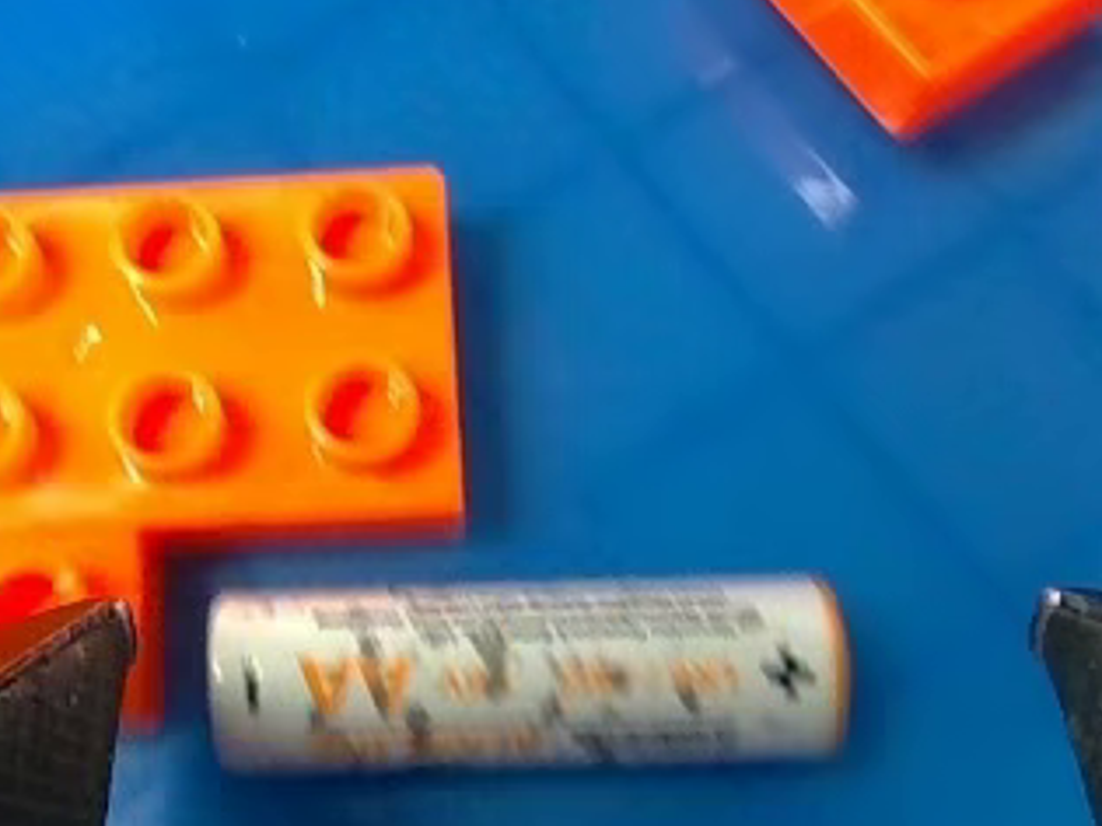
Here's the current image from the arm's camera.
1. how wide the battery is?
Looks like 1.5 cm.
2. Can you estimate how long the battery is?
5.0 cm, roughly.
